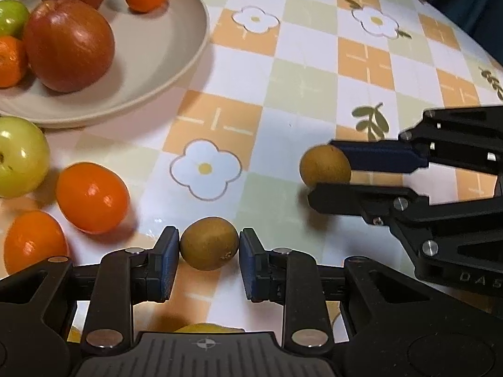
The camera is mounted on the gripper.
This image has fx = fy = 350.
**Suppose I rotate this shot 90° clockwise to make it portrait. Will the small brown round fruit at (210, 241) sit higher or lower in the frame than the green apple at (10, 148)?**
lower

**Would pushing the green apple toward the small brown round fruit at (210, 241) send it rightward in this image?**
yes

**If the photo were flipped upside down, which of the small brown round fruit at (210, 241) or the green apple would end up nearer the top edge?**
the small brown round fruit

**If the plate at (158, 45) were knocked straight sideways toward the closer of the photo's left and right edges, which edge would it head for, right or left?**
left

